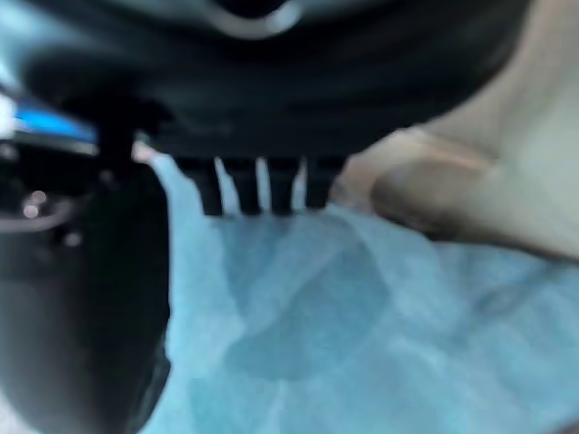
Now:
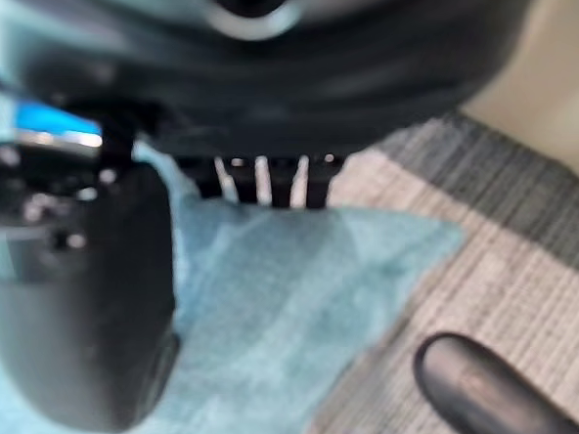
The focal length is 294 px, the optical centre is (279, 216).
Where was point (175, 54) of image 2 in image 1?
on the gripper
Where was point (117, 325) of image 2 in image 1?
on the gripper
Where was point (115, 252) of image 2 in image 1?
on the gripper
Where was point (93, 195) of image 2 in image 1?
on the gripper
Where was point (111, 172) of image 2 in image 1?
on the gripper
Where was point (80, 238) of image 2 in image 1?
on the gripper
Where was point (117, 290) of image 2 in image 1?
on the gripper
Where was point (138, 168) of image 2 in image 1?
on the gripper
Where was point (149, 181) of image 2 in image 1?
on the gripper
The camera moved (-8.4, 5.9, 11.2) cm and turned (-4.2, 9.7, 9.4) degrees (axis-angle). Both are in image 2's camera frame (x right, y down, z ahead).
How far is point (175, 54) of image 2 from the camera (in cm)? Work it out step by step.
Match in image 1: it moves with the camera, so can't triangulate
Estimated depth ≈ 4.8 cm
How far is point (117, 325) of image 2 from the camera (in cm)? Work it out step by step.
Match in image 1: it moves with the camera, so can't triangulate
Estimated depth ≈ 7.5 cm
